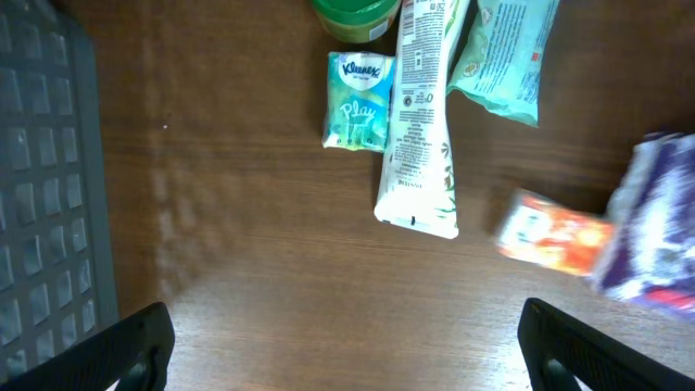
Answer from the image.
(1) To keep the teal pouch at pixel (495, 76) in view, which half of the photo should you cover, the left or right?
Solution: Left.
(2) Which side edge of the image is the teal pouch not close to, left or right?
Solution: Left.
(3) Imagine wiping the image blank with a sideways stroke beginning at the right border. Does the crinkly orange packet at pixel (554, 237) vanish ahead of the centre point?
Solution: Yes.
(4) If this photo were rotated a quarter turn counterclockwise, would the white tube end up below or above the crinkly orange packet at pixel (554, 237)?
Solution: Below.
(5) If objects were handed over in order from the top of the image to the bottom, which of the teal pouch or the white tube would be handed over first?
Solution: The teal pouch.
